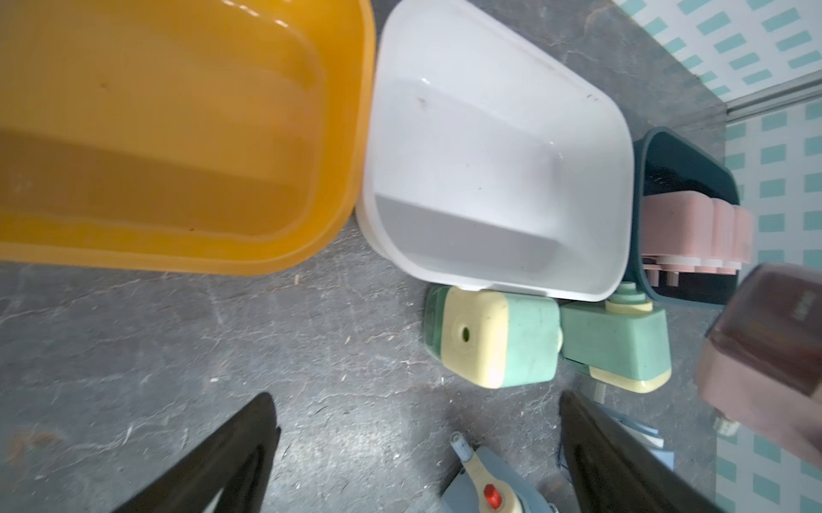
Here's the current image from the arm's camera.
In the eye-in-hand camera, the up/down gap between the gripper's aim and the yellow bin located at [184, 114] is 7.8cm up.
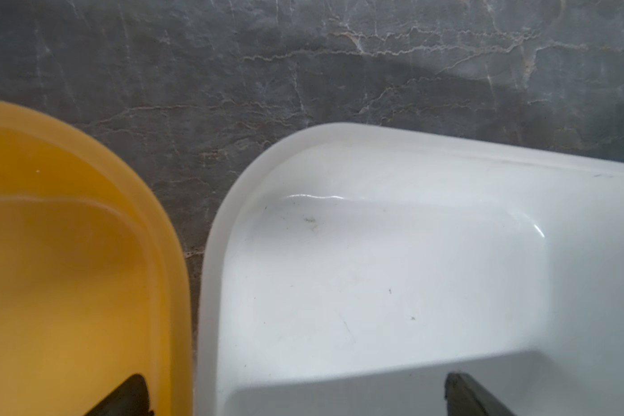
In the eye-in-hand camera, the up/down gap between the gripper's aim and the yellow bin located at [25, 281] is 1.3cm up.
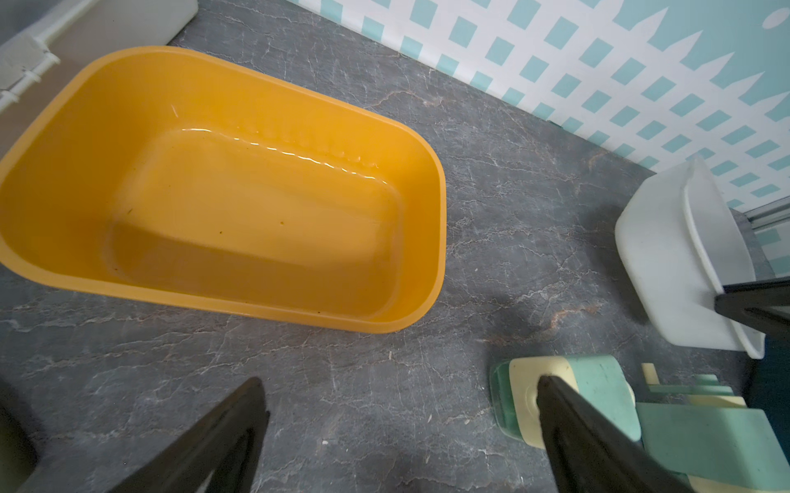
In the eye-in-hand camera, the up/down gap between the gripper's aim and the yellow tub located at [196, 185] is 2.4cm up.
